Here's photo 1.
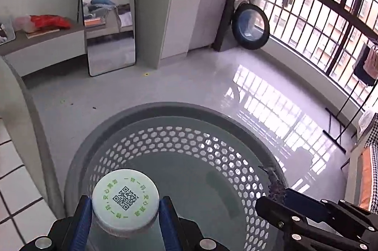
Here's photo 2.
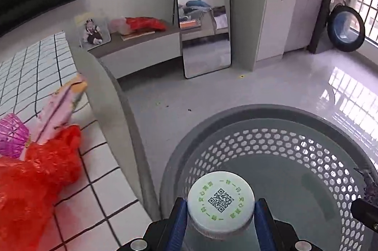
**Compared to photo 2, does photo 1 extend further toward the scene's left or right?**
right

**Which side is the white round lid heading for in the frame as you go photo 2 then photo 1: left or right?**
left

